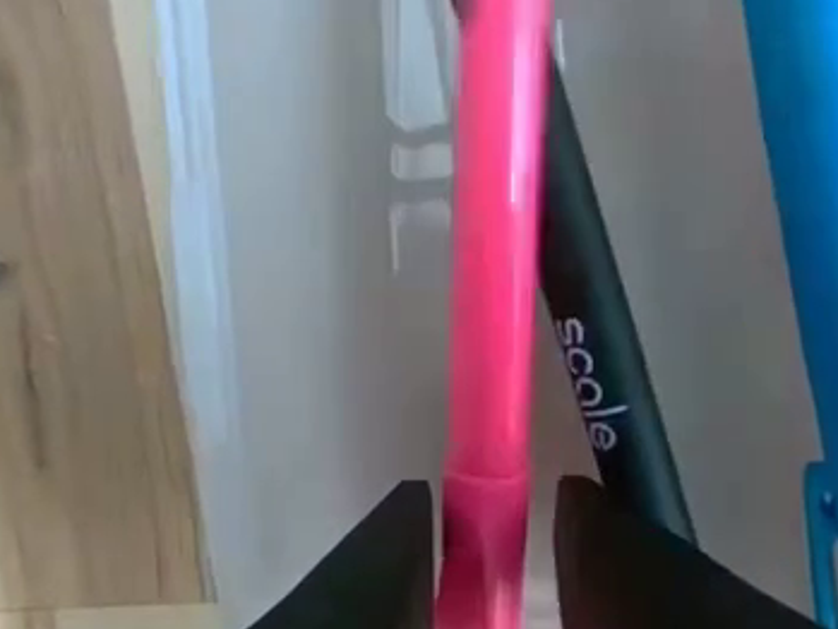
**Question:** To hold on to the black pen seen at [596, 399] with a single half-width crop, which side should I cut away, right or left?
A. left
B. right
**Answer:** A. left

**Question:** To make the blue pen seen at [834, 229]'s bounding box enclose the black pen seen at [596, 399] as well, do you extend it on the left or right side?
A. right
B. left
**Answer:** B. left

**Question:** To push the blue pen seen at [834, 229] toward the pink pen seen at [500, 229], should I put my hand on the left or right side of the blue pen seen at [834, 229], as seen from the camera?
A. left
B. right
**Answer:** B. right

